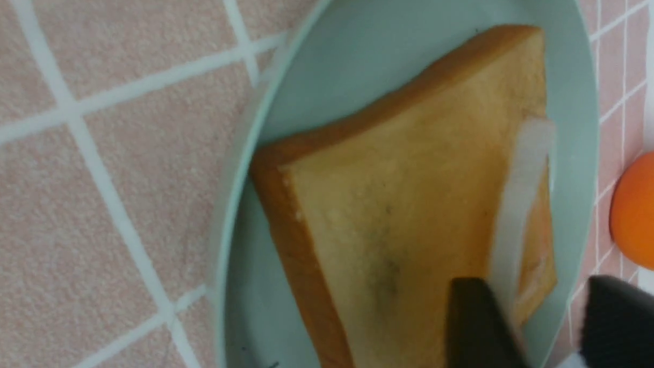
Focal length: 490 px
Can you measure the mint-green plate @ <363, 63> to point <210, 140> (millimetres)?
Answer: 47 millimetres.
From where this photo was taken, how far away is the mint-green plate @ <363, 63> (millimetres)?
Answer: 135 millimetres.
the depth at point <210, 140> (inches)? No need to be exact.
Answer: 5 inches.
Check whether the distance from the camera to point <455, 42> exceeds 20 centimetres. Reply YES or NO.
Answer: NO.
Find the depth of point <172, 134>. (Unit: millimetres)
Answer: 113 millimetres.
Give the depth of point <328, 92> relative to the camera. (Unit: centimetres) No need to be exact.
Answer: 13 centimetres.
